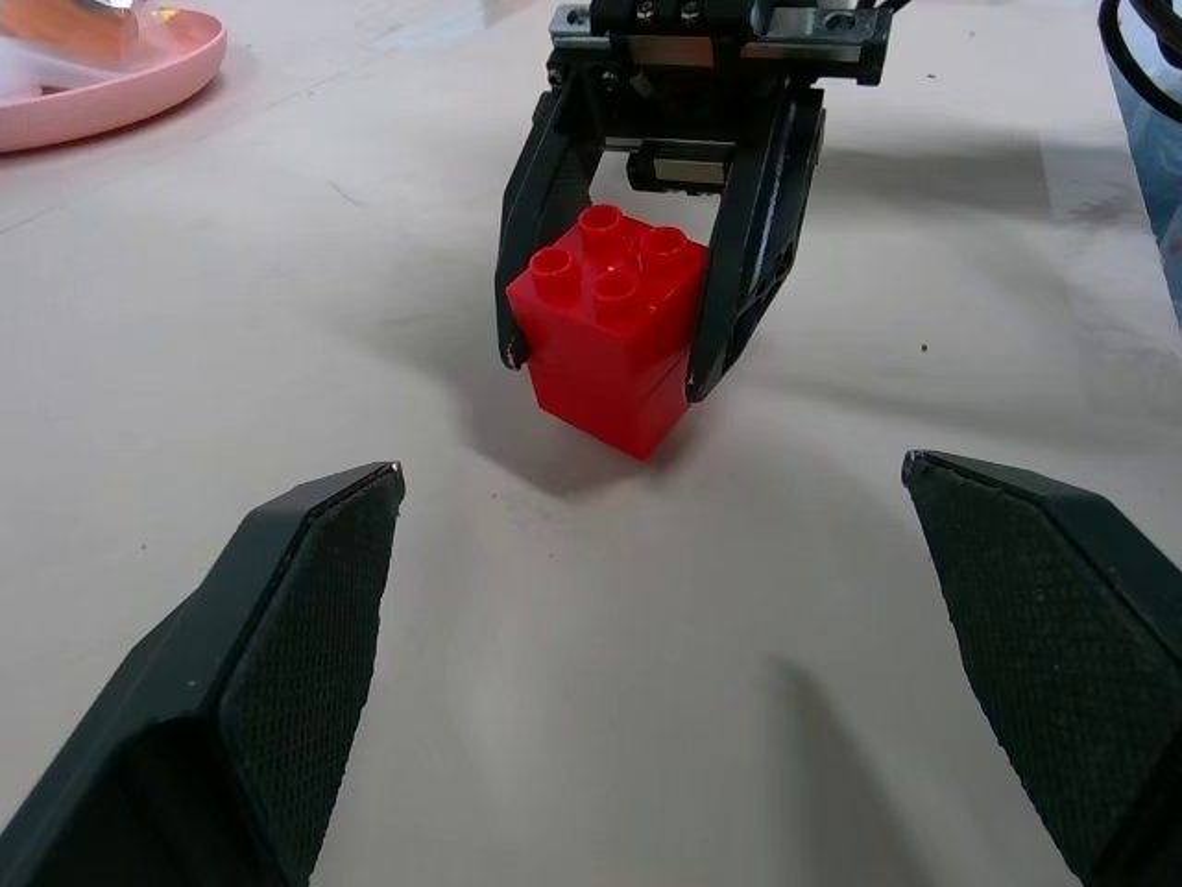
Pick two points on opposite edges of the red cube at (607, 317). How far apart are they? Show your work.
Actual size ≈ 4.7 cm
Endpoints: (571, 423), (640, 221)
Apparent size = √((640 - 571)² + (423 - 221)²) = 213 px
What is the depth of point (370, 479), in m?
0.093
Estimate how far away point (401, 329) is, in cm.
20.5
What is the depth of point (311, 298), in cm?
22.0
